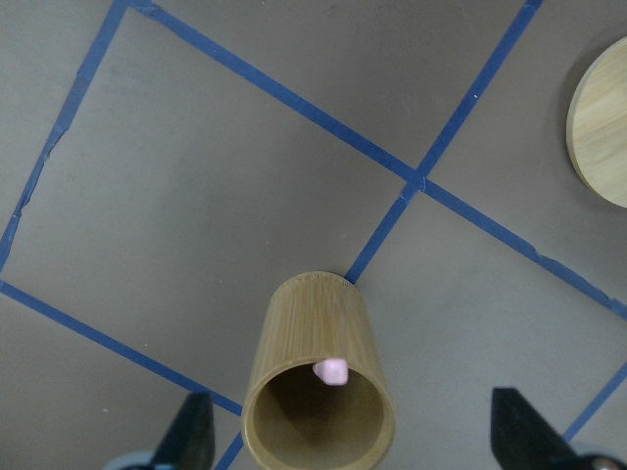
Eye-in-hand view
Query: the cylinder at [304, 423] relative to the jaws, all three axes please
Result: Left: 0.020 m, down: 0.079 m, forward: 0.134 m.
